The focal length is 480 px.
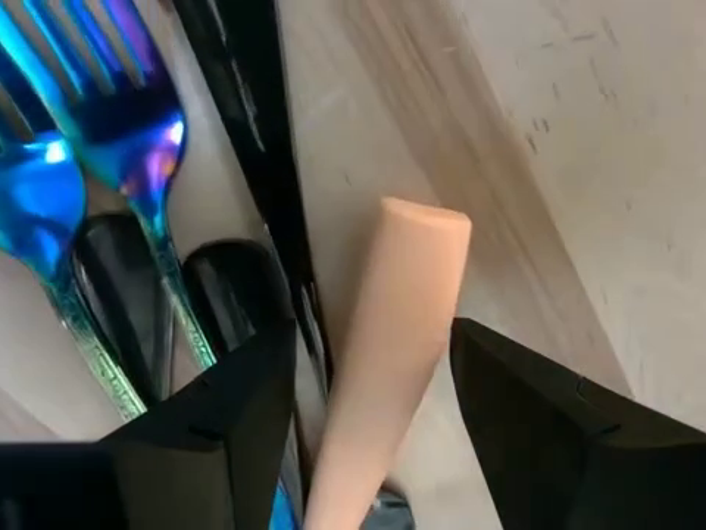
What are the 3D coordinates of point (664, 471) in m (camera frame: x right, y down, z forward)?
(0.032, 0.021, 0.049)

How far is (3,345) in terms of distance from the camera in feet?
0.369

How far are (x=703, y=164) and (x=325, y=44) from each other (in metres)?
0.084

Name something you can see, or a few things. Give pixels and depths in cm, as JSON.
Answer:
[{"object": "orange handle", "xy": [384, 346], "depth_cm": 10.0}]

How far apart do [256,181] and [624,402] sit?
0.247 feet

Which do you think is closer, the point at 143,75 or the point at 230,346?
the point at 143,75

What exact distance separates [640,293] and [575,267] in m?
0.019

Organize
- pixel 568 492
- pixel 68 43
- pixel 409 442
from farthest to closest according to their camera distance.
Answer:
pixel 409 442
pixel 68 43
pixel 568 492

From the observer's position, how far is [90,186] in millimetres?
97

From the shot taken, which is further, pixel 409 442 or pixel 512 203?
pixel 409 442

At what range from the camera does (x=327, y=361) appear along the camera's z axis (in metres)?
0.118

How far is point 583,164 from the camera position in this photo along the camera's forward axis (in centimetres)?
10.2

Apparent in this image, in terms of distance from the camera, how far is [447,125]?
9.7cm

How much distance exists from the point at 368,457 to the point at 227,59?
0.296 feet

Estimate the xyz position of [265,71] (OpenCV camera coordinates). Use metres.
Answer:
(-0.017, -0.037, 0.090)

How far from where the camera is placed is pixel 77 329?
0.109 m

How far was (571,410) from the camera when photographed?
6.6 cm

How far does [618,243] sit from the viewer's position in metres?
0.110
